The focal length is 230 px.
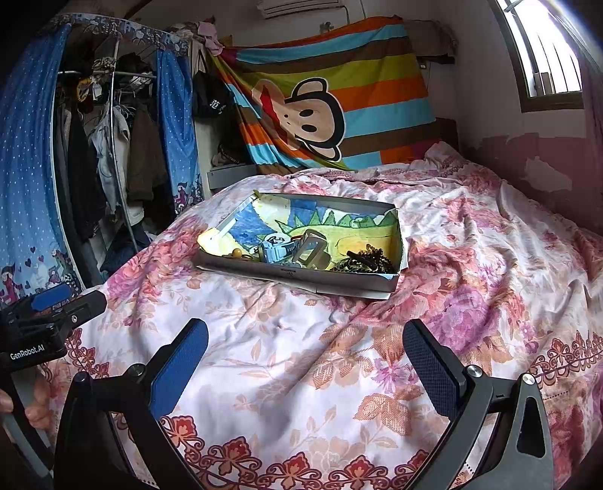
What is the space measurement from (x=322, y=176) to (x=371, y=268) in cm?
110.0

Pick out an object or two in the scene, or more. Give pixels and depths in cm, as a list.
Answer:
- heaped jewelry [371, 260]: 34.6 cm
- shallow box [302, 273]: 34.1 cm
- floral bedspread [302, 332]: 27.8 cm

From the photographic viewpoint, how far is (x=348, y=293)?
329 millimetres

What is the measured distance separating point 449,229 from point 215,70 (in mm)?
1714

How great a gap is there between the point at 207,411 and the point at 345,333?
16.4 cm

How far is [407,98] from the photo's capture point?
4.275ft

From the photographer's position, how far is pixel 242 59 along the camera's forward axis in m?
1.226

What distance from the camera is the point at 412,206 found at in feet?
2.334

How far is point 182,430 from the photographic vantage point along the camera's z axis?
0.123 meters

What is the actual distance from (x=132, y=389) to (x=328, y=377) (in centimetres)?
16.1

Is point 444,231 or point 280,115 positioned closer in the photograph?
point 444,231

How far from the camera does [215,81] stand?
1149 millimetres

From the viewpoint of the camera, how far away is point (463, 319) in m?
0.213

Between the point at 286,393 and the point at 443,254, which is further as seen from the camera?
the point at 443,254

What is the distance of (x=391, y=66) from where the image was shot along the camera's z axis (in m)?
1.220

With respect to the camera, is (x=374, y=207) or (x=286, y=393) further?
(x=374, y=207)

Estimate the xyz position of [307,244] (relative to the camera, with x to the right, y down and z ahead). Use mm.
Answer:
(7, -16, 351)

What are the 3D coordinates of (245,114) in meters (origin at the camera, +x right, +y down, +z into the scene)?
(-0.368, -0.897, 1.257)
